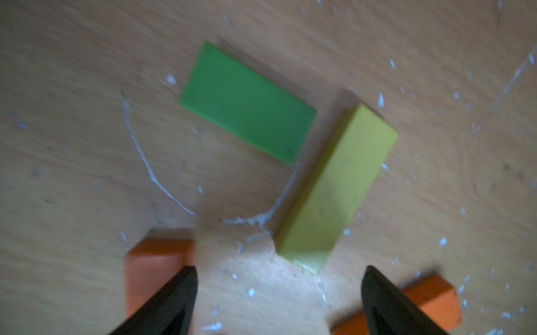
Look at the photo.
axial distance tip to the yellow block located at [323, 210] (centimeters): 2
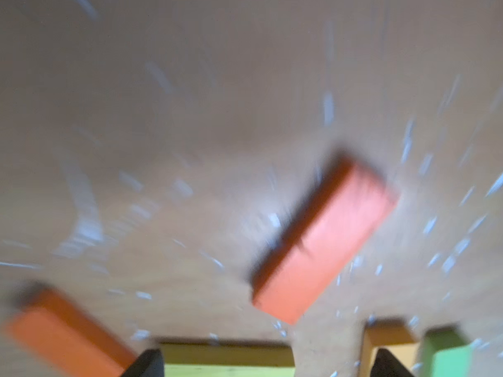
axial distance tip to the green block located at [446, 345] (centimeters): 6
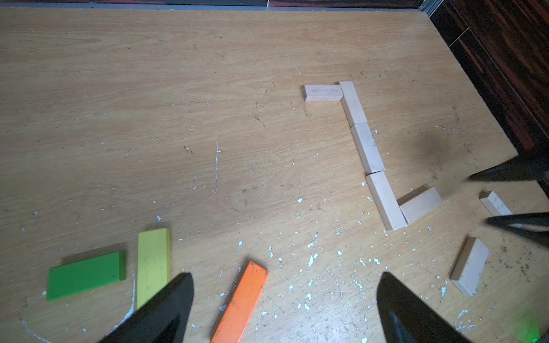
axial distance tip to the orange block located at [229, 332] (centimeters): 5
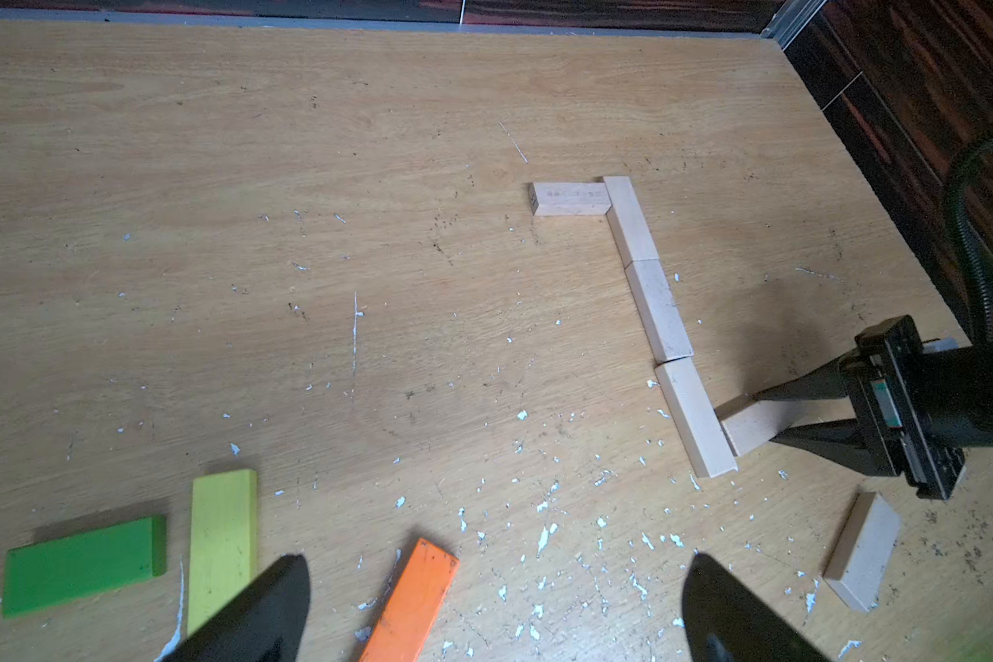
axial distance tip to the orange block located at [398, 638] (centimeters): 7
